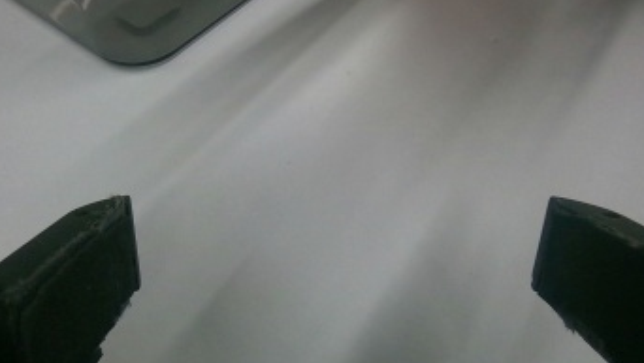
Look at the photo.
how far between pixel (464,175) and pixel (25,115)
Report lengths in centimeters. about 16.5 centimeters
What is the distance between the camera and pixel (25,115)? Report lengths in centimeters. about 14.8 centimeters
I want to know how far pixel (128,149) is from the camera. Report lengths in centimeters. about 14.4 centimeters
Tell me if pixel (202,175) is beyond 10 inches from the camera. no
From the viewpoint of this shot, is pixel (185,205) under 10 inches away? yes
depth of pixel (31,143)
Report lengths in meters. about 0.142 meters
